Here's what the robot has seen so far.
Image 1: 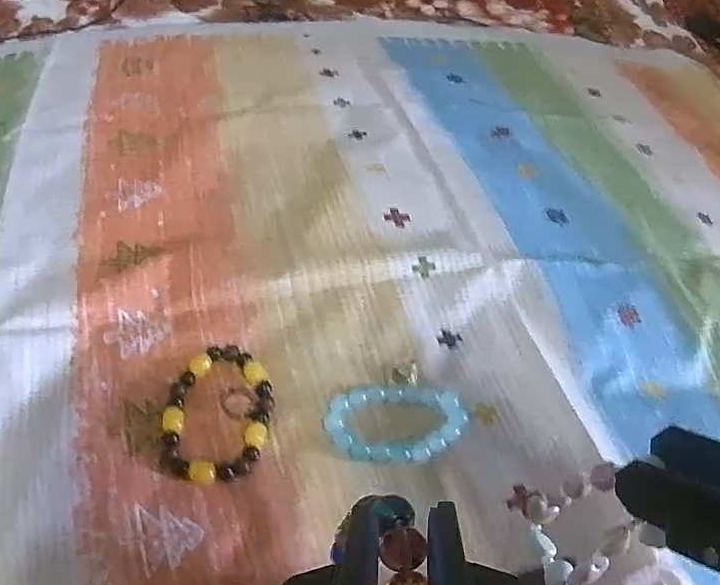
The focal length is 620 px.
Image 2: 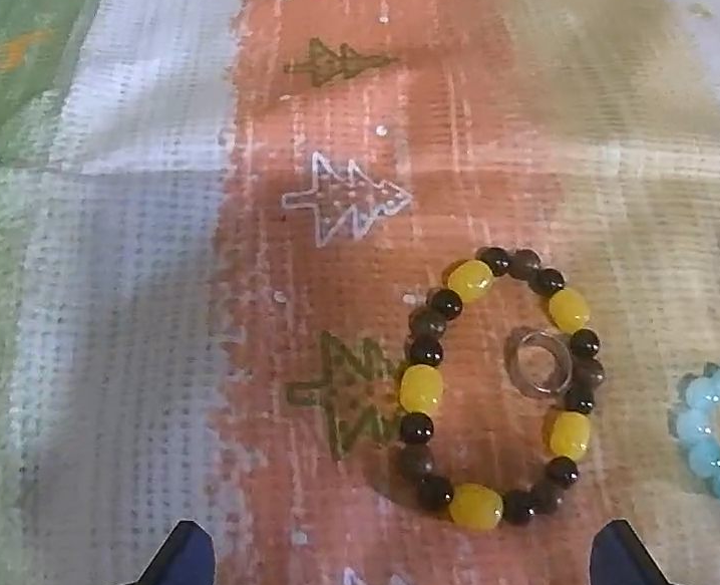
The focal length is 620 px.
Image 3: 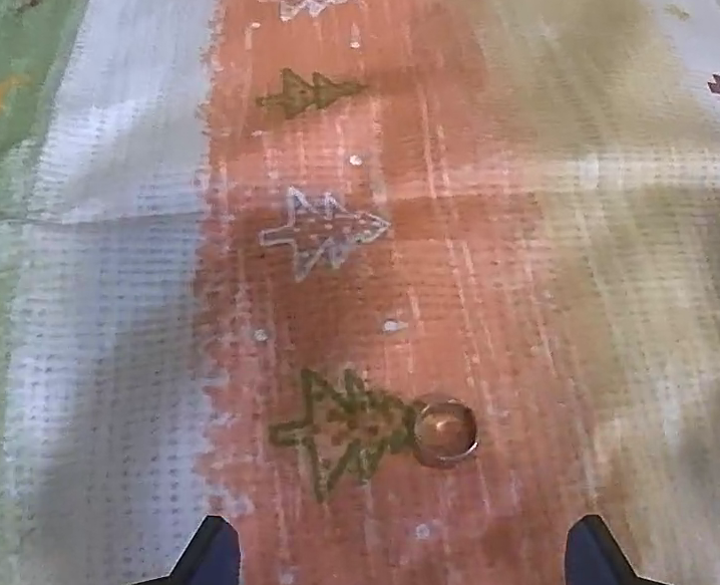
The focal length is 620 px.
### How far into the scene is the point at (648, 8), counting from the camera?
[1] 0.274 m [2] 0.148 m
[1] 0.274 m

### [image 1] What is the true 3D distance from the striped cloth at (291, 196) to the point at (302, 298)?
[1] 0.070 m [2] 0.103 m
[2] 0.103 m

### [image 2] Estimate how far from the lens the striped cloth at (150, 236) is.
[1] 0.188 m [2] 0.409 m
[1] 0.188 m

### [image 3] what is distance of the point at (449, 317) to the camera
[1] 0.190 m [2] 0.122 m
[1] 0.190 m

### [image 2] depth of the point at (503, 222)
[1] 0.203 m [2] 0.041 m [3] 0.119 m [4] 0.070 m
[1] 0.203 m

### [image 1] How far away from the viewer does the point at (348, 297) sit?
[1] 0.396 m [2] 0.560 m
[1] 0.396 m

